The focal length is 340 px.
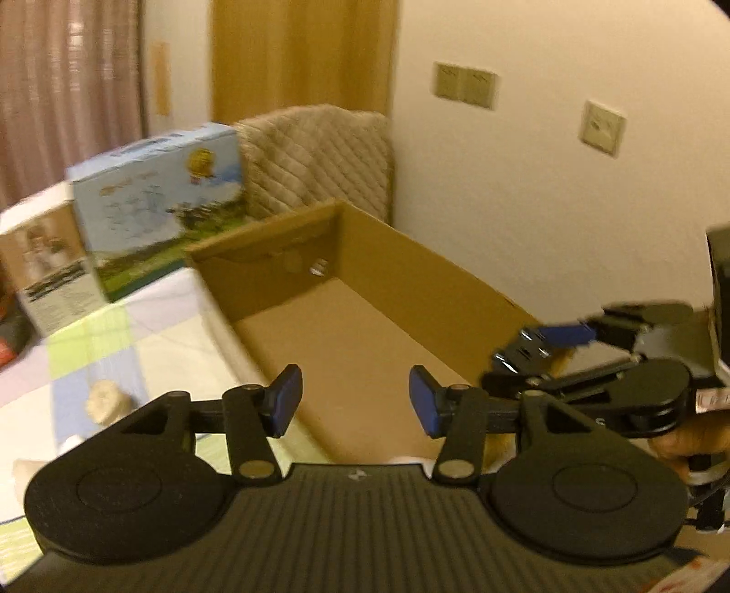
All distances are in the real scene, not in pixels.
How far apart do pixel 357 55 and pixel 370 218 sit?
55.8 cm

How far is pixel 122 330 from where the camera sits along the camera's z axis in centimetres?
38.8

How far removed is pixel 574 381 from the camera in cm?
14.8

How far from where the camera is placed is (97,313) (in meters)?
0.405

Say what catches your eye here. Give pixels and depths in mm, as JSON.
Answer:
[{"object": "open cardboard box", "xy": [411, 269], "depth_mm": 380}, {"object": "checked tablecloth", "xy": [114, 329], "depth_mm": 388}, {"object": "car", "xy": [520, 354], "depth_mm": 218}]

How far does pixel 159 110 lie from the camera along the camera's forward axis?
30.10 inches

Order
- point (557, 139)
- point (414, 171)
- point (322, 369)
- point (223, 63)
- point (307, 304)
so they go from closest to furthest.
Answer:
point (322, 369), point (307, 304), point (223, 63), point (557, 139), point (414, 171)

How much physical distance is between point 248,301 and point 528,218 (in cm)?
62.6

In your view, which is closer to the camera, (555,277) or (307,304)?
(307,304)

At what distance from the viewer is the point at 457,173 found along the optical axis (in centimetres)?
79.2

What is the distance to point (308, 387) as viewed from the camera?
35.7 centimetres

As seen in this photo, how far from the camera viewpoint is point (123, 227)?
39.3 centimetres

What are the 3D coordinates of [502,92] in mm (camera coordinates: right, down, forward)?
(320, -432, 609)

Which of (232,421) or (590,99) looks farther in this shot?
(590,99)

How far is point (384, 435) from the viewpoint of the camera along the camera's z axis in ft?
1.047

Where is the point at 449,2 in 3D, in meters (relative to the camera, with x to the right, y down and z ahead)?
(0.220, -0.678, 0.571)

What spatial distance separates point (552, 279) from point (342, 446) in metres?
0.645

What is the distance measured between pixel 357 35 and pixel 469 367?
761 millimetres
